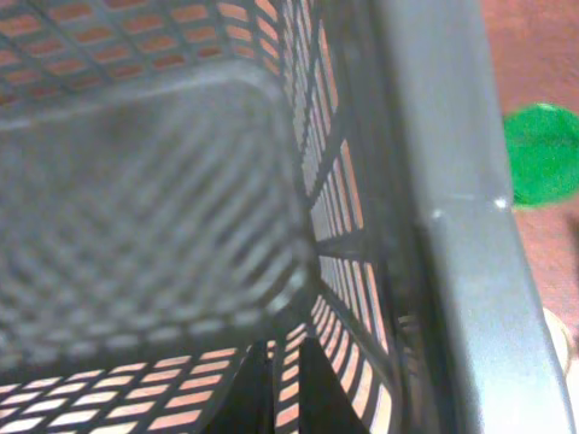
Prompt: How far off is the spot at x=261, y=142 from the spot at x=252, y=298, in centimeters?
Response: 13.2 centimeters

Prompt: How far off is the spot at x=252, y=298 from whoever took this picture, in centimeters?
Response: 33.3 centimeters

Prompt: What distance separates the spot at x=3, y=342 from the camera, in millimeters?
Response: 346 millimeters

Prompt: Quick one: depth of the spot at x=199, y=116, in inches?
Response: 13.2 inches

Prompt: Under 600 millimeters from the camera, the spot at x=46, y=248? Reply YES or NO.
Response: YES

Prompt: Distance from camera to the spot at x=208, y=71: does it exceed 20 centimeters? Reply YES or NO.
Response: YES

